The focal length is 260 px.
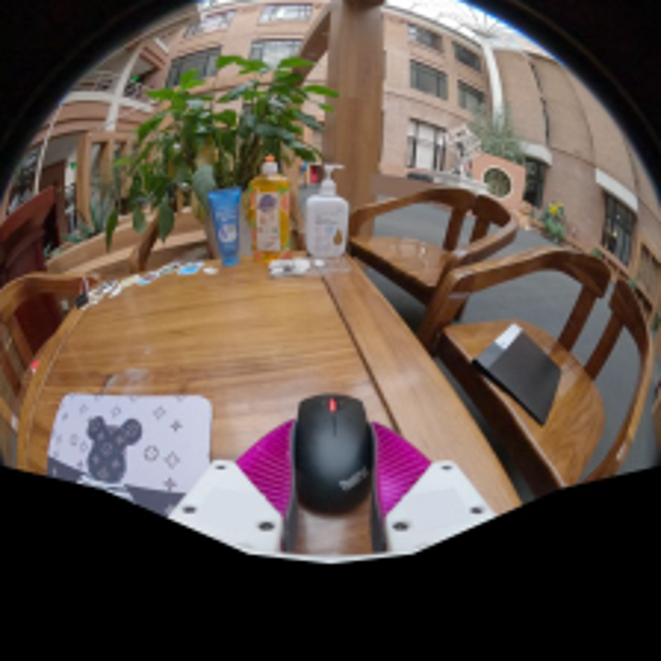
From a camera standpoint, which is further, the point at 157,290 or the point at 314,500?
the point at 157,290

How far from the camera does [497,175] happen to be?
505.0 cm

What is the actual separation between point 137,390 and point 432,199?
59.50 inches

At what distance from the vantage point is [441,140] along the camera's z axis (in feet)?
17.07

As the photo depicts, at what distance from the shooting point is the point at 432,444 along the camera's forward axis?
0.671 feet

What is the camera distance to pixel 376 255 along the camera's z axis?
1.06 m

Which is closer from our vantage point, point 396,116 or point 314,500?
point 314,500

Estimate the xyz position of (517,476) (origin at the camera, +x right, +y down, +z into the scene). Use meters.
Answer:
(0.724, 0.568, 0.659)

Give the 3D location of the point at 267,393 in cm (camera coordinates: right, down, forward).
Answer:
(-6.4, 6.4, 24.9)

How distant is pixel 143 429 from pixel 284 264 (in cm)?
38.0

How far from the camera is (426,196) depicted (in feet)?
4.03

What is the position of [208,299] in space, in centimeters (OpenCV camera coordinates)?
(-20.4, -5.0, 39.3)

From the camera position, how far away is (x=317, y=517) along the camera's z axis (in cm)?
15.2

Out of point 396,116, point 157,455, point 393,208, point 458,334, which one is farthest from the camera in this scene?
point 396,116

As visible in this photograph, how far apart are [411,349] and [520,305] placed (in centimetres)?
197.9

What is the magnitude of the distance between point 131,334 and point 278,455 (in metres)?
0.35

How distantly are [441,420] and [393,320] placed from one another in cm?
17.2

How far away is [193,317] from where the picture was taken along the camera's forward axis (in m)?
0.35

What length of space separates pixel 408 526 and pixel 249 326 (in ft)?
1.03

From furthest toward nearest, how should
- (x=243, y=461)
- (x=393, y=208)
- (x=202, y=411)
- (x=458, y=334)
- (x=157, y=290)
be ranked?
(x=393, y=208) > (x=458, y=334) > (x=157, y=290) > (x=202, y=411) > (x=243, y=461)

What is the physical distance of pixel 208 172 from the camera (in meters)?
0.60

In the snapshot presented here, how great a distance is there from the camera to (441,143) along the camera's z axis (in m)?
5.25
